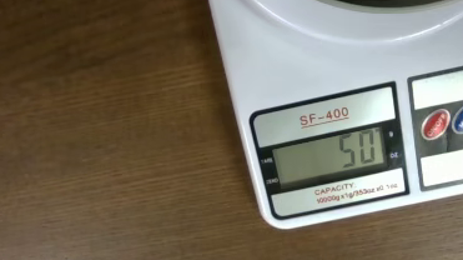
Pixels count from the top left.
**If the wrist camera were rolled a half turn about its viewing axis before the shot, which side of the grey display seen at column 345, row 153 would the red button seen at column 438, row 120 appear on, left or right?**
Left.

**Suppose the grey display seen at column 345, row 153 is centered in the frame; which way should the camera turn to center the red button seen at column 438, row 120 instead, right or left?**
Right.

